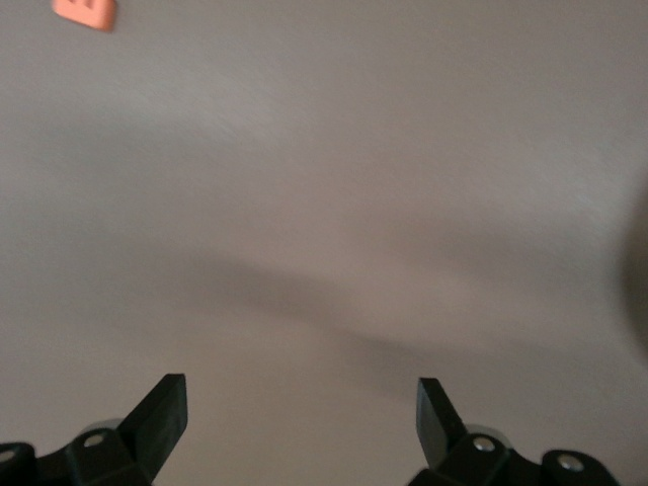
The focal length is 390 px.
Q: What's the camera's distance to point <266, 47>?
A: ~22.8 cm.
